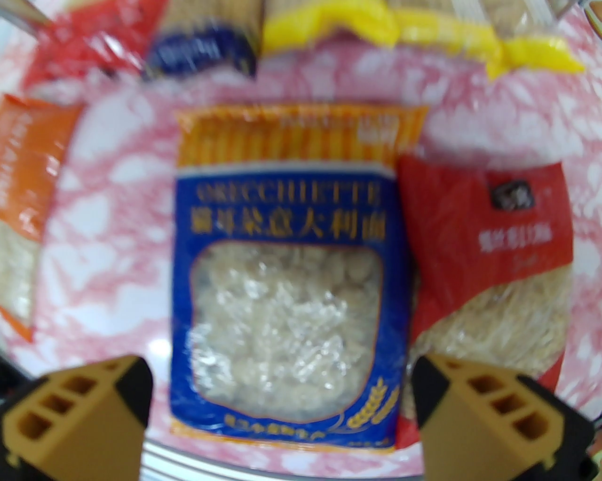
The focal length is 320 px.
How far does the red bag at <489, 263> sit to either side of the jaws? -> Right: 13 centimetres
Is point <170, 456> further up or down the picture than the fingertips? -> Down
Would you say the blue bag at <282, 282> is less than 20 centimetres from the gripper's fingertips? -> Yep
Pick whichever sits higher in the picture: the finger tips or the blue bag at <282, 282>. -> The blue bag at <282, 282>
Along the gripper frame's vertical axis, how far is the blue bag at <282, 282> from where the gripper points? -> Down: 3 centimetres
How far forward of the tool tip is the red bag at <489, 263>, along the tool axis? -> 7 centimetres
